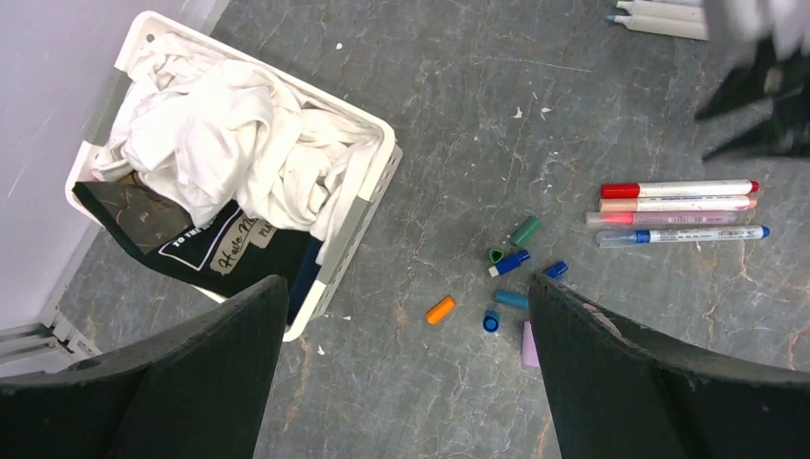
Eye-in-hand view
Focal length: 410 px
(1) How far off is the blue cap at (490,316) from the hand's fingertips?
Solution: Something like 24.1 cm.
